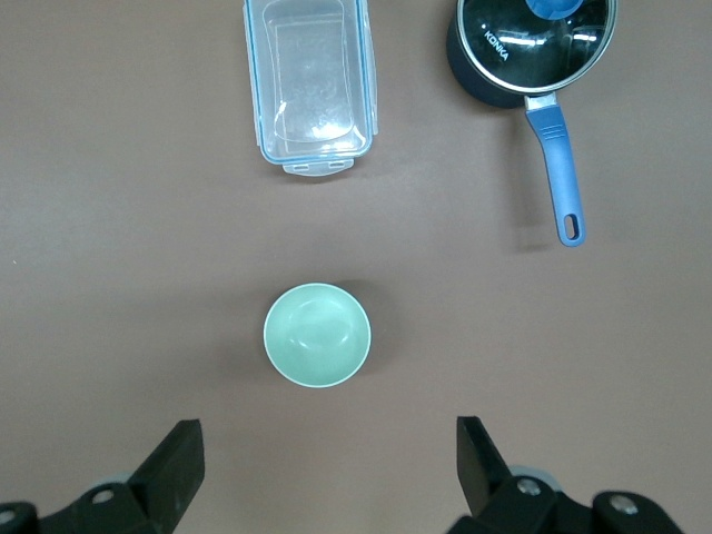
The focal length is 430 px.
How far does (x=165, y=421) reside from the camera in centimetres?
60.4

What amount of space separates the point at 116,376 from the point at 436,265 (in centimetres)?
47.0

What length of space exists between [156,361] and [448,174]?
47.3cm

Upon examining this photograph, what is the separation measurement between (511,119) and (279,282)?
37.1cm

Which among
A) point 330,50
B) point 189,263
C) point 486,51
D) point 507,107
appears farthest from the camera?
point 189,263

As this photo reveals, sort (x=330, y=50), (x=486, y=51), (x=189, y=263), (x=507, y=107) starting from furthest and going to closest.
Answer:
(x=189, y=263) > (x=507, y=107) > (x=330, y=50) > (x=486, y=51)

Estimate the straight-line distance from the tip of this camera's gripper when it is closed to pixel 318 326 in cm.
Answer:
42.0

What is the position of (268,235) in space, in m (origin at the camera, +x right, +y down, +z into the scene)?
(-0.120, -0.045, 0.575)

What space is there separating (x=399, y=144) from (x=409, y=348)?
274 mm

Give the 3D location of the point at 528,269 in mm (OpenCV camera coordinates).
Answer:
(228, 1, 574)

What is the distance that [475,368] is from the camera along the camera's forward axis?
59.0 cm

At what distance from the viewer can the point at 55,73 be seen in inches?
21.82

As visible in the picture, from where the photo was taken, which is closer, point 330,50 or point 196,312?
point 330,50

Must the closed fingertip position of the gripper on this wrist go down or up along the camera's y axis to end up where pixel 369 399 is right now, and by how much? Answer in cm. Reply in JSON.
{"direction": "down", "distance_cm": 12.2}

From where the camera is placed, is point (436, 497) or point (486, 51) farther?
point (436, 497)

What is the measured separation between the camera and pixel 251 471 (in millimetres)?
610

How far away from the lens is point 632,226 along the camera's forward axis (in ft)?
1.854

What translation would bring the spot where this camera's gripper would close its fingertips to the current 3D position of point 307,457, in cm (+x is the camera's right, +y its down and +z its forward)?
(-6.2, 20.8, 44.3)

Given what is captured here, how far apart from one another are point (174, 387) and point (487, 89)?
56.4 cm

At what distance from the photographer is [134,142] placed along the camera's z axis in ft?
1.846

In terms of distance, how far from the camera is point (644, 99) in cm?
54.8

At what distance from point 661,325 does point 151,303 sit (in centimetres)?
69.4

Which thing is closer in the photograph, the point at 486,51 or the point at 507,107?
the point at 486,51

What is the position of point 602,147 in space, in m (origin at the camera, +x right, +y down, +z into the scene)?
(0.317, -0.158, 0.555)

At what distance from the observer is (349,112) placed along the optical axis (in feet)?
1.669

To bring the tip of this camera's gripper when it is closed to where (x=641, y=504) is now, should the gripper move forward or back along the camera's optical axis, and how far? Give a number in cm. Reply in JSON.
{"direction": "back", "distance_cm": 7.1}

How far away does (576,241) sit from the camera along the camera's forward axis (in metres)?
0.478
